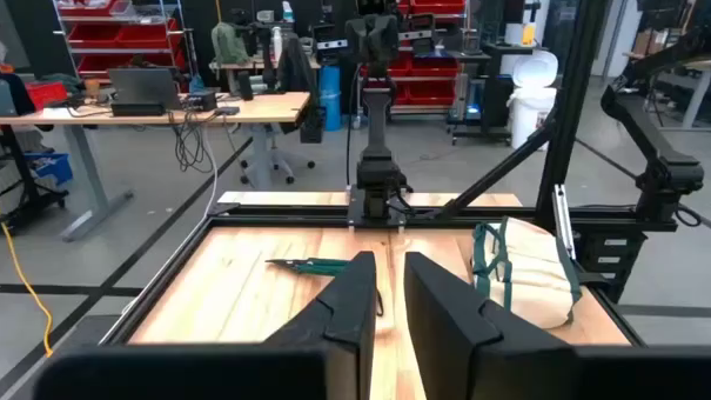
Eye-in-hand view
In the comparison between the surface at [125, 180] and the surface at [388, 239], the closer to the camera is the surface at [388, 239].
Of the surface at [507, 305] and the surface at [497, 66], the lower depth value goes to the surface at [507, 305].
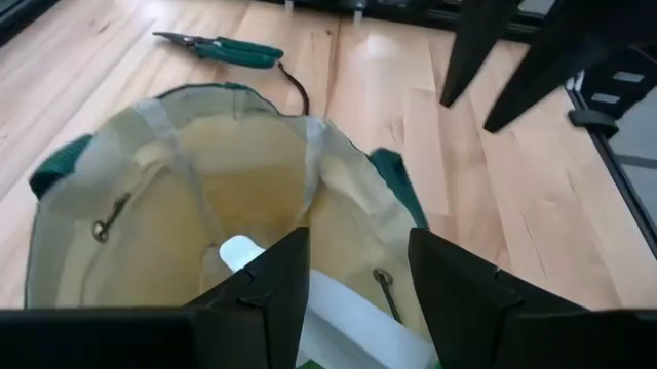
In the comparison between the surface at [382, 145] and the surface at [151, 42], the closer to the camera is the surface at [382, 145].
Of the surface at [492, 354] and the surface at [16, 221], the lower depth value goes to the surface at [492, 354].
